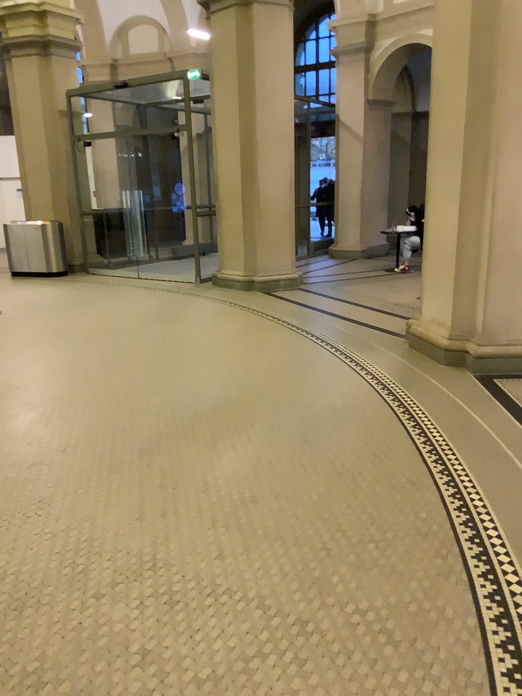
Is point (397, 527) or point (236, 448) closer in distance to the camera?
point (397, 527)

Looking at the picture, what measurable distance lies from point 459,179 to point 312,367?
6.34 feet

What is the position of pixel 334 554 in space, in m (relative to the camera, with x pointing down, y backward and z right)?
(0.91, -2.44, 0.32)

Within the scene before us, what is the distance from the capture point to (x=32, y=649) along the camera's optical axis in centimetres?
196

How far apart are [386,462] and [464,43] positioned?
10.8ft

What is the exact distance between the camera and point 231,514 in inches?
109

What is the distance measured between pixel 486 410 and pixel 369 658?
2389 mm

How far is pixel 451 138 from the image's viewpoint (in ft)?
15.3

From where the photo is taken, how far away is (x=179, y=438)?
3.64 meters

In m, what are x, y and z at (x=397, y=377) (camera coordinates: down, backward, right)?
(0.30, -4.61, 1.10)

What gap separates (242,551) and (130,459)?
3.67ft

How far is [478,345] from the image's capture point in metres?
4.77

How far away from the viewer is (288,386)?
4.50 metres

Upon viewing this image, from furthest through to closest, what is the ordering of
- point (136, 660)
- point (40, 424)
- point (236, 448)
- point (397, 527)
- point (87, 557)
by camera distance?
point (40, 424) → point (236, 448) → point (397, 527) → point (87, 557) → point (136, 660)

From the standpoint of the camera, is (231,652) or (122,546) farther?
(122,546)

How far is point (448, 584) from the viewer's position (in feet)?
7.32

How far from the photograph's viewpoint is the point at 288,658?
1918 millimetres

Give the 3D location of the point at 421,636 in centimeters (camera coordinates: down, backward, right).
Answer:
(102, -199, 56)

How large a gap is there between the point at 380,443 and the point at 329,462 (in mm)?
405

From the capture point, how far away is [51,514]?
2799 millimetres

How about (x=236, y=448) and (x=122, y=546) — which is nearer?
(x=122, y=546)

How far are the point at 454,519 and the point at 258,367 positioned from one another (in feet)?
8.30

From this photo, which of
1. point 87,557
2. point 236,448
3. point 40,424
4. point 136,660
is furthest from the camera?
point 40,424
